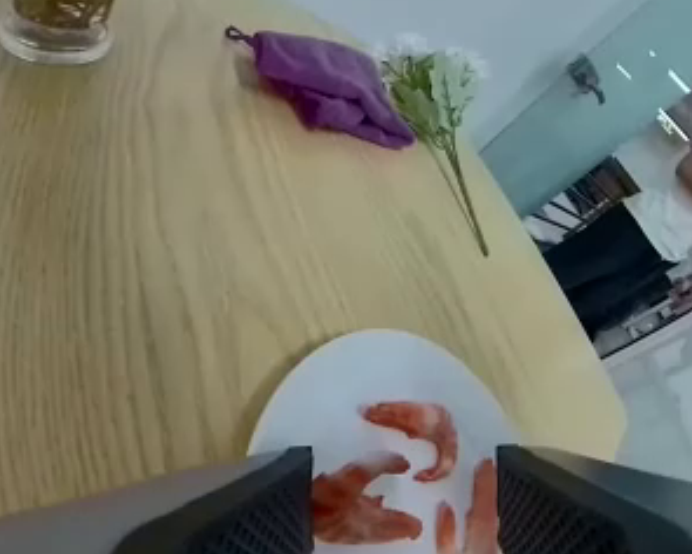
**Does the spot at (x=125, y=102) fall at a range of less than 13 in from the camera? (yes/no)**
yes

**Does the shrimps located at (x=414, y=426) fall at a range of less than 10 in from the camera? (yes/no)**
yes

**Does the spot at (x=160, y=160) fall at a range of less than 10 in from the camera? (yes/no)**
yes

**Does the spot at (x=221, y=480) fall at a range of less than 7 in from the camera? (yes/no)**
yes

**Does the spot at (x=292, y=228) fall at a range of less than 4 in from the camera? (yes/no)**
no

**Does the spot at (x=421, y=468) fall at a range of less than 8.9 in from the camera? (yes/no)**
yes

